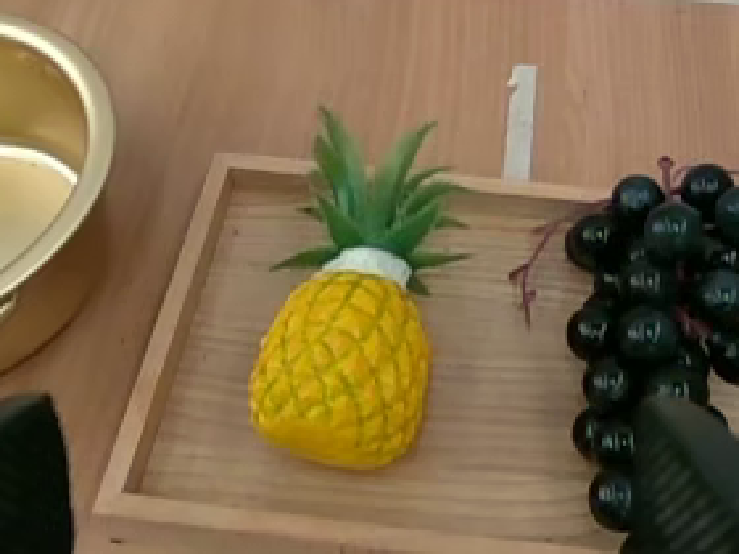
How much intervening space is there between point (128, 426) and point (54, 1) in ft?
0.88

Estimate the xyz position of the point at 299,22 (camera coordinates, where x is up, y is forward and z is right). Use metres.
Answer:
(0.132, 0.526, -0.036)

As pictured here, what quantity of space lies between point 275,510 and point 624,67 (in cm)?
27.0

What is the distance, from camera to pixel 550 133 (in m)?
0.47

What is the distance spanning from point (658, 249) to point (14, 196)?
276 millimetres

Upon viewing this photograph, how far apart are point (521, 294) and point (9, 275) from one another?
0.19 metres

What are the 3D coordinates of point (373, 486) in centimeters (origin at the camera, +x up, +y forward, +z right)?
(-7.4, 38.0, 0.2)

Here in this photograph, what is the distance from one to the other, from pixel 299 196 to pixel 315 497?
0.13 metres

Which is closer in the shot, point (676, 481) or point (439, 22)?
point (676, 481)

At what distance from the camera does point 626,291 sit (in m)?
0.36

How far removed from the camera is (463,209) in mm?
440

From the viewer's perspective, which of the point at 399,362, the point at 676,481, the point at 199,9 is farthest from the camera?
the point at 199,9

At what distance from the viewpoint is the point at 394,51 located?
510 mm

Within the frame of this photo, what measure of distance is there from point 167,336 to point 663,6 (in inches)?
11.95

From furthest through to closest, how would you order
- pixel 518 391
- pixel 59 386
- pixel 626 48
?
pixel 626 48, pixel 59 386, pixel 518 391

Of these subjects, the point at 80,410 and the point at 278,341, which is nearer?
the point at 278,341

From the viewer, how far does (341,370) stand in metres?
0.34

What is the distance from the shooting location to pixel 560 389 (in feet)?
1.30

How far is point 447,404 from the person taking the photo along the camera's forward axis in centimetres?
39.5

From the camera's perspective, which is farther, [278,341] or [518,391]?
[518,391]

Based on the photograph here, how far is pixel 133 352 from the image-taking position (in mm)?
427

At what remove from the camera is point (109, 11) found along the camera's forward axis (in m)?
0.54

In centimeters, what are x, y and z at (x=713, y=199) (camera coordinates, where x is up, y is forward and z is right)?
(3.0, 38.3, 13.2)
